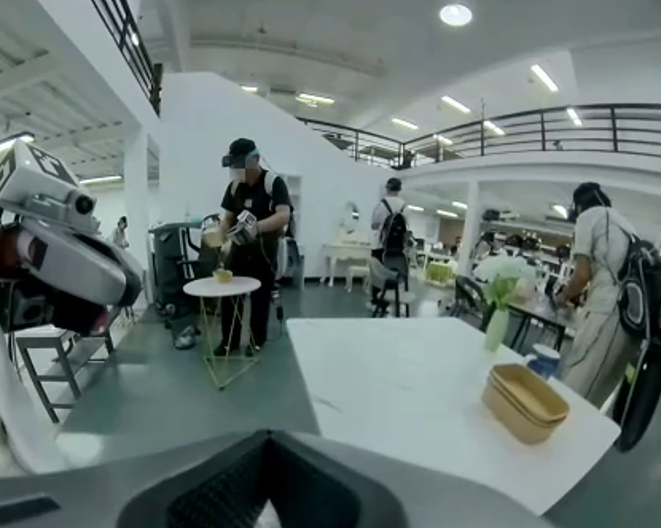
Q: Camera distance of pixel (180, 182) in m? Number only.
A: 3.19
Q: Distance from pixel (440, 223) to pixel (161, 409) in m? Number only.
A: 6.74
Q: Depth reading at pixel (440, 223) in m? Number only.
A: 6.25
